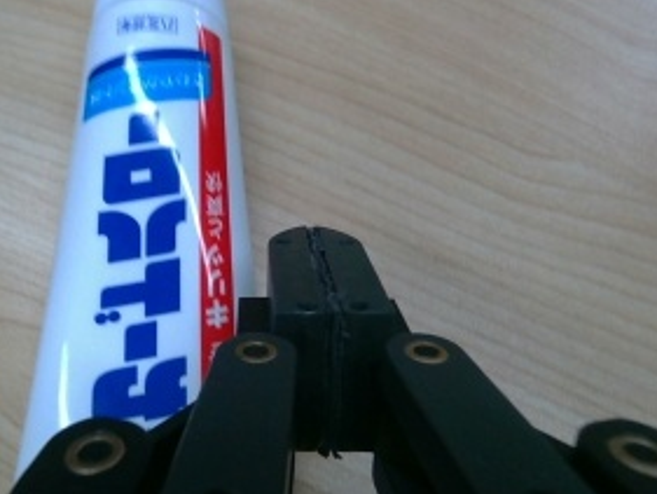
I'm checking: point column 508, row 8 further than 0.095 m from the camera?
Yes.
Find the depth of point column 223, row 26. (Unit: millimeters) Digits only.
134
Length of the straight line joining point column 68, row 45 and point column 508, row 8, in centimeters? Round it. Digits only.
16
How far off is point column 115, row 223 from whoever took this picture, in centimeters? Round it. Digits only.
11
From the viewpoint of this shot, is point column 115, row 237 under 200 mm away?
Yes.
